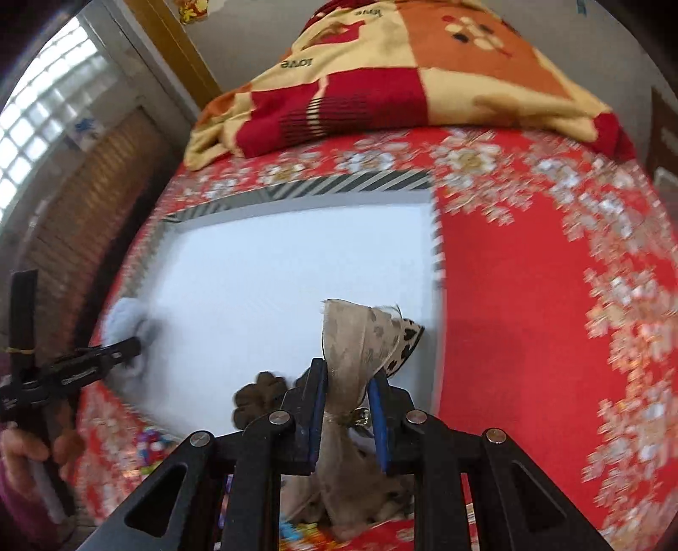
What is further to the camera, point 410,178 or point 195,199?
point 195,199

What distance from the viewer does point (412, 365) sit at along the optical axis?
0.510ft

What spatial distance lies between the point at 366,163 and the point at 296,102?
0.160 meters

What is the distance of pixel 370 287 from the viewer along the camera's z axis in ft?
0.615

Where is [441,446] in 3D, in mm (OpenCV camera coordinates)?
(29, 42, 64)

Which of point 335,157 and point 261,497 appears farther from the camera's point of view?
point 335,157

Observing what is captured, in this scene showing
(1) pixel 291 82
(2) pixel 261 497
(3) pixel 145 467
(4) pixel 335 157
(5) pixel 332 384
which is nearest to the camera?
(2) pixel 261 497

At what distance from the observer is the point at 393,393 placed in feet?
0.314

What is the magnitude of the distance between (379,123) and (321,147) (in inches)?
3.16

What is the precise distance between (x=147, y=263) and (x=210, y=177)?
186 millimetres

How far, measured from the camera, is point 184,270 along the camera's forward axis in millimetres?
263

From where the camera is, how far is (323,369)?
4.22 inches

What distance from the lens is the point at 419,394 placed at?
0.146 m

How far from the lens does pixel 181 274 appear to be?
26.3 cm

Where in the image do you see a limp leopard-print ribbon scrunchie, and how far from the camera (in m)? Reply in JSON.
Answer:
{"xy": [365, 335], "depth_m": 0.107}

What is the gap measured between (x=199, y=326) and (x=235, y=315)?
44 mm

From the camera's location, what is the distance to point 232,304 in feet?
0.717

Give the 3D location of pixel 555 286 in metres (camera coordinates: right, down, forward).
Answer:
(0.160, -0.011, 0.147)
